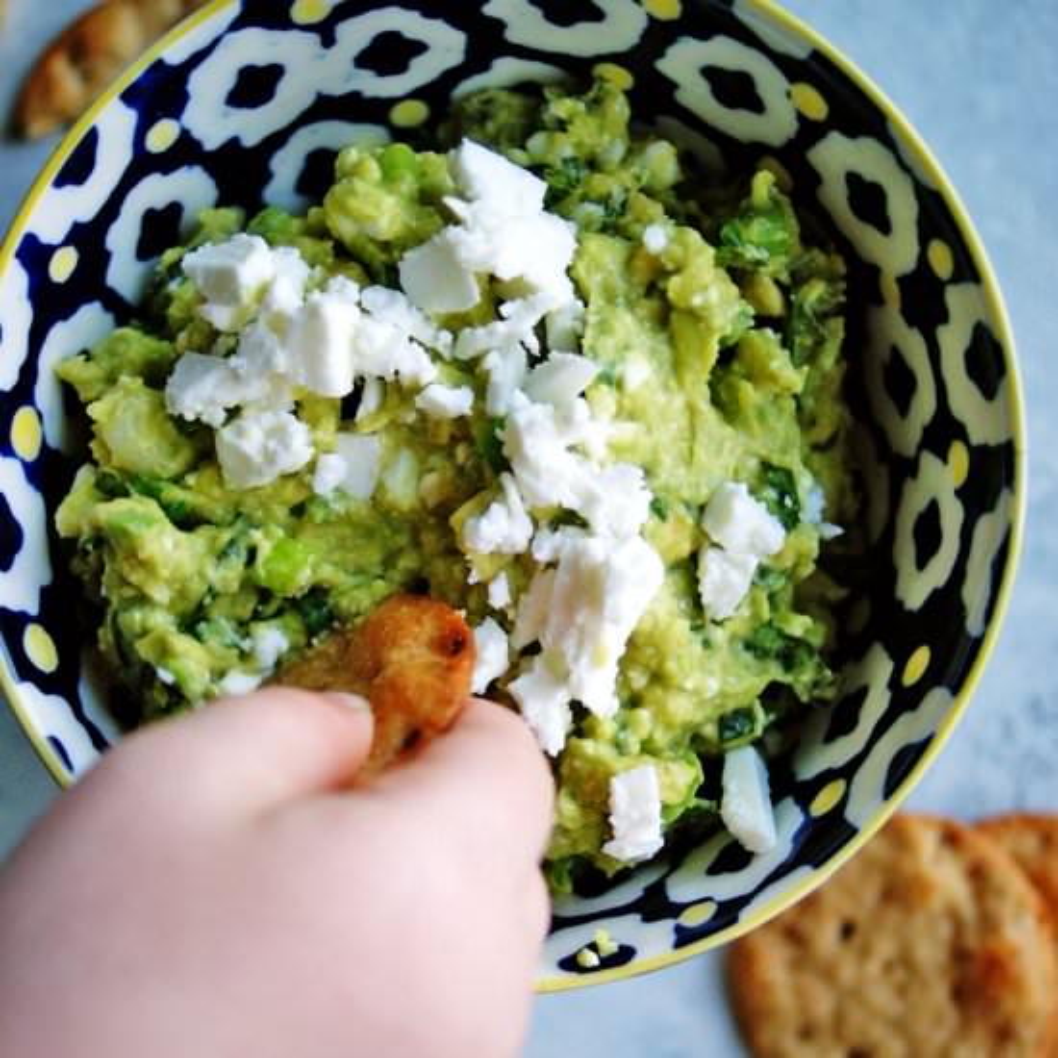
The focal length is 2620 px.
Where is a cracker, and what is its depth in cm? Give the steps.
Position in the image: (397, 672)
Endpoints: (276, 681), (474, 658)
Span in pixels = √((474 - 276)² + (681 - 658)²) = 199 px
Actual span ≈ 2.6 cm
Distance from the camera = focal length × actual span / span in pixels = 2620 × 2.6 / 199 = 34.2 cm
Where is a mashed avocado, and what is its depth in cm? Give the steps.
Position in the image: (460, 441)
Endpoints: (91, 424), (847, 464)
Span in pixels = √((847 - 91)² + (464 - 424)²) = 757 px
Actual span ≈ 10.5 cm
Distance from the camera = focal length × actual span / span in pixels = 2620 × 10.5 / 757 = 36.3 cm
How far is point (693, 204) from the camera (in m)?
0.387
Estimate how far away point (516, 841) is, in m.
0.284
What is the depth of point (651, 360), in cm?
36.5
